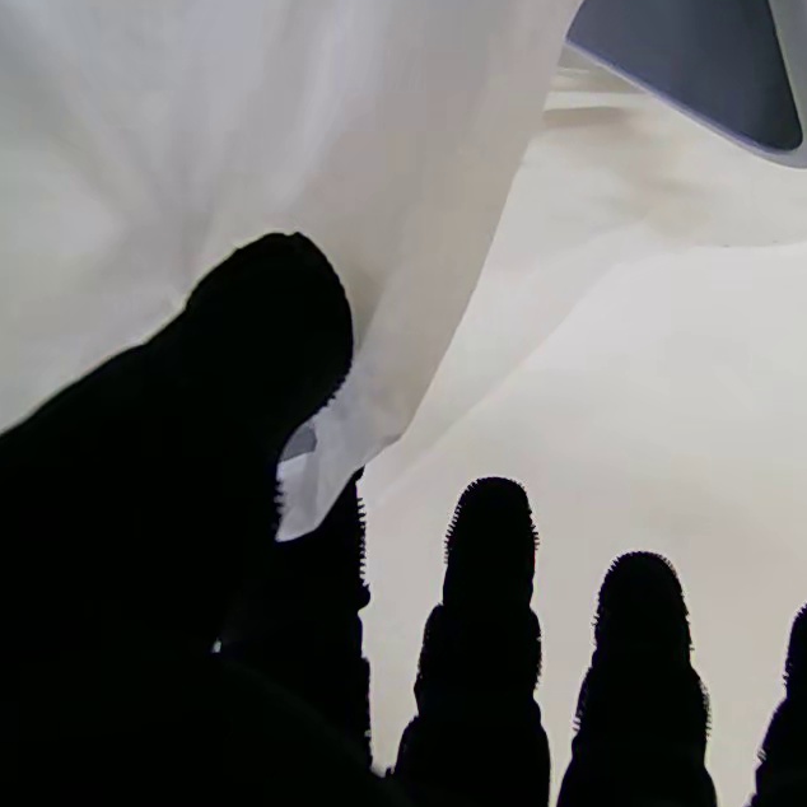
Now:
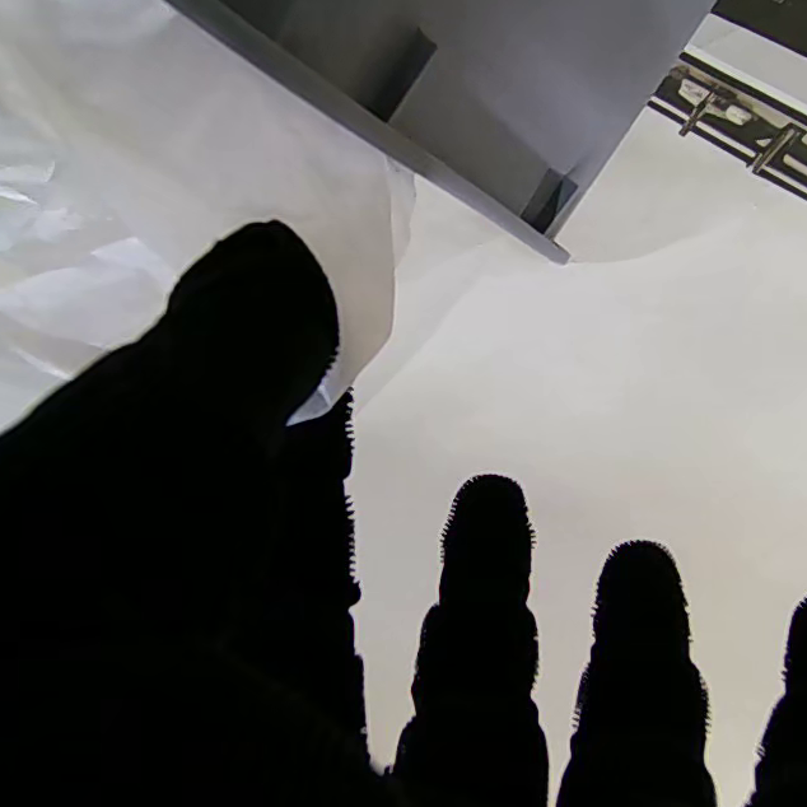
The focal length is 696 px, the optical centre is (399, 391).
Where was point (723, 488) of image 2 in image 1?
out of view
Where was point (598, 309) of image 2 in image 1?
[756, 299]
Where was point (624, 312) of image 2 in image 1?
[788, 302]
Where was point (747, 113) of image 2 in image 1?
out of view
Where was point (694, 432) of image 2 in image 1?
out of view
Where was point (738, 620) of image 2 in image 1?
out of view
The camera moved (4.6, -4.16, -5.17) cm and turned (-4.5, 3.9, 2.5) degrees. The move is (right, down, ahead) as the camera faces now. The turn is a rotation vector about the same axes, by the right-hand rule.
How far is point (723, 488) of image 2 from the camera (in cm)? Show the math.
Match in image 1: out of view, so can't triangulate
Depth by eye ≈ 43.1 cm
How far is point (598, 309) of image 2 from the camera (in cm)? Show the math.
Match in image 1: (756, 299)
Lens distortion: small
With the camera's turn undone = (756, 299) rotated by (4.5, -3.9, -2.5) degrees = (697, 232)
Parallax in x = 697 − 598 = 99 px
Pixels from centre = 697 − 399 = 298 px
Depth = (focal length × move right − pixels from centre × move ahead) / parallax = (696 × 4.6 − 298 × (-5.17)) / 99 = (3201.6 − (-1540.66)) / 99 = 4742.26 / 99 = 47.9 cm
